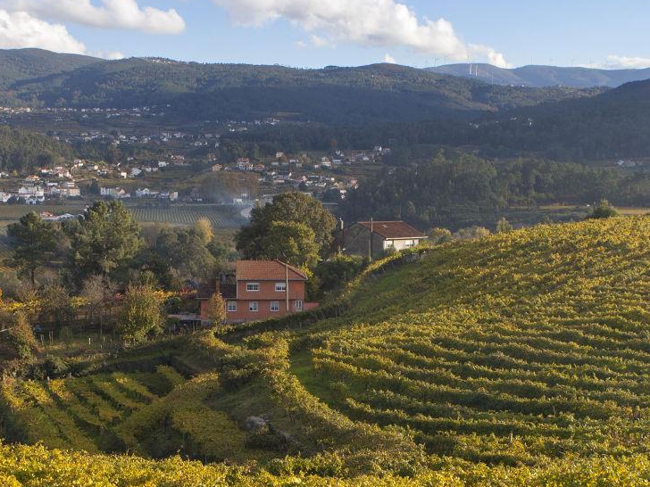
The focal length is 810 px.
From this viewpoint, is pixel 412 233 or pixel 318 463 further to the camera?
pixel 412 233

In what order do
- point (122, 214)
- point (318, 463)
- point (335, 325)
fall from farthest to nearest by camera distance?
point (122, 214) → point (335, 325) → point (318, 463)

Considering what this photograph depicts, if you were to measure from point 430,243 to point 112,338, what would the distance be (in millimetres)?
27283

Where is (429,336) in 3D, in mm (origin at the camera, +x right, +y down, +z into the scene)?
(3732, 3418, 29605)

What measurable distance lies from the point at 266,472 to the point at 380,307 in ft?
71.3

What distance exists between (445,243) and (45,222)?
89.5ft

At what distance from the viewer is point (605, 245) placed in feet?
129

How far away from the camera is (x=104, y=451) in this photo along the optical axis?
27154mm

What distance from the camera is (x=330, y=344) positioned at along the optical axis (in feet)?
102

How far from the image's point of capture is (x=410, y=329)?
31.2 metres

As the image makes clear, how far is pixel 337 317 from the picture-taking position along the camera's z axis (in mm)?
40156

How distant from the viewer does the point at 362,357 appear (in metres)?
28.5

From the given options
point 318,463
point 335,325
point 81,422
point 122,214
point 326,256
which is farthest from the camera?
point 326,256

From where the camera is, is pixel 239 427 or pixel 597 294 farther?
pixel 597 294

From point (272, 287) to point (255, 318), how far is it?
87.8 inches

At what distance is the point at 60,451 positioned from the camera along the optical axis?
77.5ft

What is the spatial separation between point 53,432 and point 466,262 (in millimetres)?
22608

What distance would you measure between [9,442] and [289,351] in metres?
11.3

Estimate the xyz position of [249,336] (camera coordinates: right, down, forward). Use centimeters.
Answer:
(-366, 450, 3854)

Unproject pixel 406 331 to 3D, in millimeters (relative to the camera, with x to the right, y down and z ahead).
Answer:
(3079, 3395, 31150)

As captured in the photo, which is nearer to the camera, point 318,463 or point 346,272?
point 318,463

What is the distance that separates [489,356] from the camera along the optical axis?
26.7 meters

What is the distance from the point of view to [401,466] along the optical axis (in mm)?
19065
